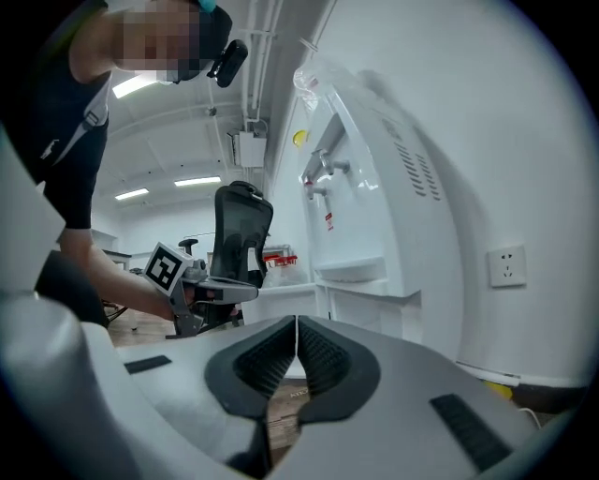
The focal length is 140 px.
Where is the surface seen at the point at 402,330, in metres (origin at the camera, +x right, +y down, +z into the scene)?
(0.170, 0.143, 0.180)

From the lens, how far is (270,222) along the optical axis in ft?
3.761

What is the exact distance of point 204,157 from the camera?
2.903m

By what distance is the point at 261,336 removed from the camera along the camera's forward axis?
74 millimetres

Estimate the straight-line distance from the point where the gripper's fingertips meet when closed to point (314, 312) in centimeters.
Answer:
36.7

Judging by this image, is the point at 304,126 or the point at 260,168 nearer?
the point at 304,126

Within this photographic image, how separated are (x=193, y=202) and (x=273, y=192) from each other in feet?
10.361

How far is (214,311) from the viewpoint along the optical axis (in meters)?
0.226

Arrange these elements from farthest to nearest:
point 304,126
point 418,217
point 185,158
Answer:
point 185,158
point 304,126
point 418,217

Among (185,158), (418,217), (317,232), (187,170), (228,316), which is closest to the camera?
(418,217)

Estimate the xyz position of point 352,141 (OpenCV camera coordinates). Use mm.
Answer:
(91, -176, 203)

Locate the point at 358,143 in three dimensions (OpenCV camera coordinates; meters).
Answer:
(0.096, -0.162, 0.191)

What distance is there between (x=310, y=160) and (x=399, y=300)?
383 mm

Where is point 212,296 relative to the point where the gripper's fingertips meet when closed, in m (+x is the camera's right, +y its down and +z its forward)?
(-0.131, 0.031, 0.090)

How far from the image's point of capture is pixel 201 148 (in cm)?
261.5

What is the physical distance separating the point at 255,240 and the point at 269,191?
3.097m

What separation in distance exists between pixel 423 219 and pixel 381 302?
165 millimetres

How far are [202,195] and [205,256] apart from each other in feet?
6.896

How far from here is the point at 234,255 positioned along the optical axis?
2.871 ft

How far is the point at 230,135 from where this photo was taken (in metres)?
2.093

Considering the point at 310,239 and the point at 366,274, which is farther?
the point at 310,239

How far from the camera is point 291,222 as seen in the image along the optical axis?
1.808 meters

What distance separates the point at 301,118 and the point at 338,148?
4.267 feet

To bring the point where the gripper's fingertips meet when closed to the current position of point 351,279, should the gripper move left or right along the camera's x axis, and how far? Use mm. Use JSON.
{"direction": "right", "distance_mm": 99}

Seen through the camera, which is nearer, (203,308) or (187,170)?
(203,308)

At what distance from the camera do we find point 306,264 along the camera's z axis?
1405 millimetres

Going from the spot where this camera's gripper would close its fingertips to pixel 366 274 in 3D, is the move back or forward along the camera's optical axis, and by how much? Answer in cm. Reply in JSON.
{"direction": "forward", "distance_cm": 9.4}
